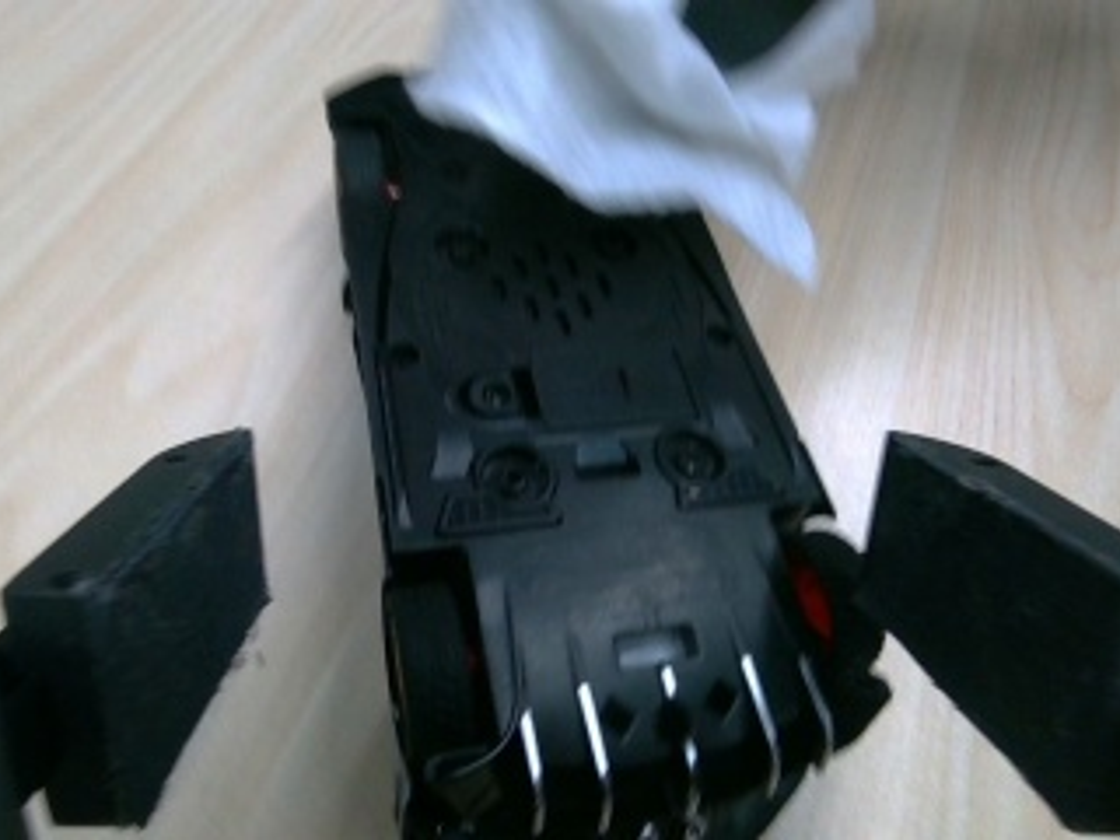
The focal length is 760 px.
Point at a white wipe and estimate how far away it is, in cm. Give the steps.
Pixel: (582, 78)
Edge pixels: (439, 52), (815, 137)
Size in pixels = sqrt((815 - 439)^2 + (137 - 52)^2) = 385 px
Physical size ≈ 5.9 cm
Depth = focal length * physical size / size in pixels = 760 * 5.9 / 385 = 11.6 cm
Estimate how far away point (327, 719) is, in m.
0.13
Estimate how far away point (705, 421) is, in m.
0.10
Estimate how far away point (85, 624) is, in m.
0.06
